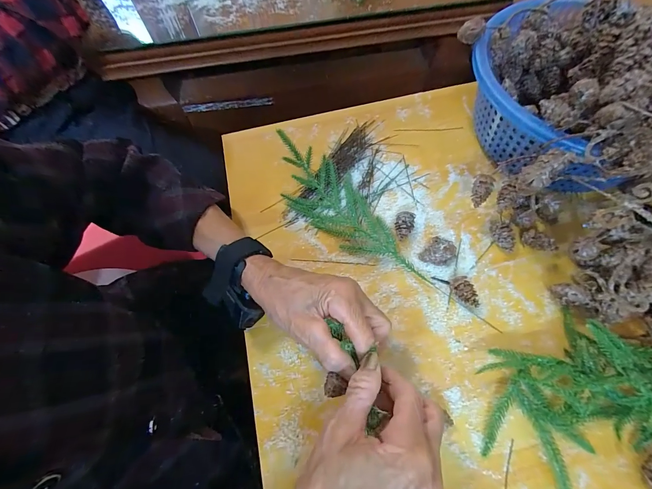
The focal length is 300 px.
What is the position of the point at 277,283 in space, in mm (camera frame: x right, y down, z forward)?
(-40, 32, 250)

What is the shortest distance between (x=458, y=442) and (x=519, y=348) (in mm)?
113

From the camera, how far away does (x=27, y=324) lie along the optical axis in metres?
0.190

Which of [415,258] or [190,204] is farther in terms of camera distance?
[415,258]

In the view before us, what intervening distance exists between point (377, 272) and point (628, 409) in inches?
10.31

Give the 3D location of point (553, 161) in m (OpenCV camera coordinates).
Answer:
(0.213, -0.078, 0.283)

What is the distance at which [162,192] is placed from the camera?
0.298 m

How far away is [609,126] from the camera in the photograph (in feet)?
0.852

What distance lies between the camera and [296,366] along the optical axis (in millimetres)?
313

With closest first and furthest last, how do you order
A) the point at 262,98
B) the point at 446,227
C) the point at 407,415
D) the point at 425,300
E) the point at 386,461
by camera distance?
the point at 386,461 < the point at 407,415 < the point at 425,300 < the point at 446,227 < the point at 262,98

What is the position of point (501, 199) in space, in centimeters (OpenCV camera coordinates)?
(19.3, -5.0, 33.1)

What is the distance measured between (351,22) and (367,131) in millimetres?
244

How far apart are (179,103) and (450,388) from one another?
0.721m

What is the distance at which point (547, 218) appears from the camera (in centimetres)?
36.4

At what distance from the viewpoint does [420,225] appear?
14.80 inches

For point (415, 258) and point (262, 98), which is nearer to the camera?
point (415, 258)

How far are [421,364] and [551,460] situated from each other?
12.7cm

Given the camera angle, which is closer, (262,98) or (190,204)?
(190,204)

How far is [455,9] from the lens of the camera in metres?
0.539

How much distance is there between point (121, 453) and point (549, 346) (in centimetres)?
39.7

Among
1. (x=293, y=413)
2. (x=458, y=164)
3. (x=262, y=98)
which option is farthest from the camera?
(x=262, y=98)

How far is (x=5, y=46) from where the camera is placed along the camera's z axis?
1.352 ft

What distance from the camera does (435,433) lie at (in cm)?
20.4
